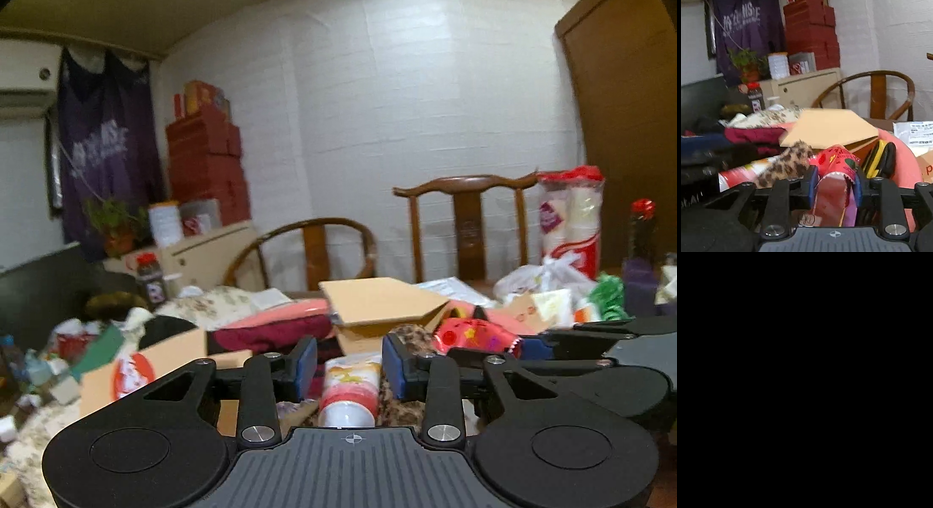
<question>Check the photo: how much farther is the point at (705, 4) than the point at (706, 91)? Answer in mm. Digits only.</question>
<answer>197</answer>
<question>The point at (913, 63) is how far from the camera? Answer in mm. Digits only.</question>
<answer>1199</answer>
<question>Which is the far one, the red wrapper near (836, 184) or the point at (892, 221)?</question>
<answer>red wrapper near (836, 184)</answer>
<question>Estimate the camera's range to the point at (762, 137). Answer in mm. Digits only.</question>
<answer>270</answer>
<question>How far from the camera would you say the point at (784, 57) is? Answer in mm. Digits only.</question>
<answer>1262</answer>
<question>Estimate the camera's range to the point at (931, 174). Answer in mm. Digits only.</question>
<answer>182</answer>
